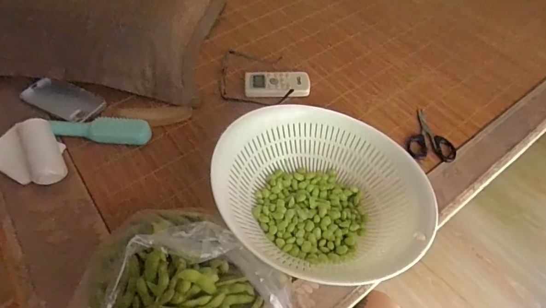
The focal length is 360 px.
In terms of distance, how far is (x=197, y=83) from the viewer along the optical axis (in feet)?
2.249

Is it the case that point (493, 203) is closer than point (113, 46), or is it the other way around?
point (113, 46)

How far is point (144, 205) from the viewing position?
0.537 m

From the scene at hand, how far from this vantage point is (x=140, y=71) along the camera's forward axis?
673 mm

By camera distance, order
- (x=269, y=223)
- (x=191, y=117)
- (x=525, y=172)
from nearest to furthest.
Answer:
1. (x=269, y=223)
2. (x=191, y=117)
3. (x=525, y=172)

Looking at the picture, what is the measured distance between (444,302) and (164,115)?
82.9cm

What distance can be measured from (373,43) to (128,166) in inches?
22.75

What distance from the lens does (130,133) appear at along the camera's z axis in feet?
1.960

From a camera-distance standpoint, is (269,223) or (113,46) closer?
(269,223)

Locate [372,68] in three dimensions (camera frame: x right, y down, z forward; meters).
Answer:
(0.207, -0.178, 0.744)

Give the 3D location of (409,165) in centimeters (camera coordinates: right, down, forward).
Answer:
(18.5, 1.5, 48.5)

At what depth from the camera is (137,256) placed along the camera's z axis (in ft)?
1.367

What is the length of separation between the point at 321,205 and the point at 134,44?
46.8 cm

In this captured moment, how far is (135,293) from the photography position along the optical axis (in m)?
0.408

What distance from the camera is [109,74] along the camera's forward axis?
678mm

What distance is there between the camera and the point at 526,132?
63.0 centimetres

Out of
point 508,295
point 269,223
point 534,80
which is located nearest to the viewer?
point 269,223

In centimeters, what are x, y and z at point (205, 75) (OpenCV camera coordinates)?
(-13.3, -15.4, 70.4)

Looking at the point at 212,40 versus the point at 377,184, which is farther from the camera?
the point at 212,40

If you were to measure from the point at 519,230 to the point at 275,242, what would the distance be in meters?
0.926

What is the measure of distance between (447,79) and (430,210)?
393 millimetres

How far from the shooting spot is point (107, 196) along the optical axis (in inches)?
21.54

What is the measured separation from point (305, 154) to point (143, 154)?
267mm
